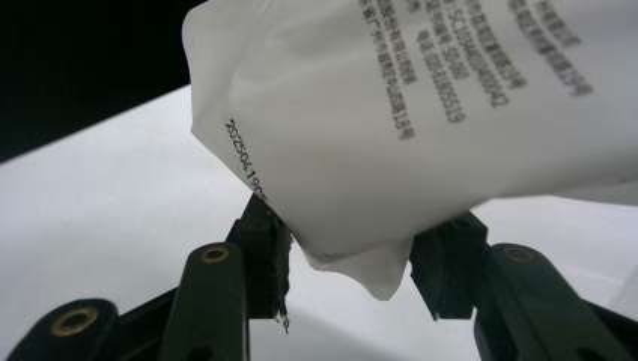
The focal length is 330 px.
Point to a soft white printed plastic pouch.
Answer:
[420, 113]

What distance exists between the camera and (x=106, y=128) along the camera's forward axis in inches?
14.03

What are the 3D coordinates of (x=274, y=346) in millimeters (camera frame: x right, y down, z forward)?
(-20, 77, 151)

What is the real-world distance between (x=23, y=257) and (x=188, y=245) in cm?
10.6

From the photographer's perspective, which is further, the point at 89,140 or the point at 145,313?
the point at 89,140

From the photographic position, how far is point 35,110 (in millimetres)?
785

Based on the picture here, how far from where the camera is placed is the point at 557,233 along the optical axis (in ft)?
0.639

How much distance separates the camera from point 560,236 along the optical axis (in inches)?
7.58

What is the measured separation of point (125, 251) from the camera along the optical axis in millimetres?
205

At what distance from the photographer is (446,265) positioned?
0.074 m

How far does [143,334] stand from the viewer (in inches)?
2.46

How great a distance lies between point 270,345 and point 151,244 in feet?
0.356

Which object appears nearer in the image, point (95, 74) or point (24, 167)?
point (24, 167)

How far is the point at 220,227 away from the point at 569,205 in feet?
0.759

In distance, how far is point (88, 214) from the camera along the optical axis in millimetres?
237

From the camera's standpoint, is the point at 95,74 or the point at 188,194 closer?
the point at 188,194

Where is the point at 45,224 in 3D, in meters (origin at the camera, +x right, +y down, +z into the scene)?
(-0.194, 0.032, 0.231)

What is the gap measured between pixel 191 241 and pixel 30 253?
104mm
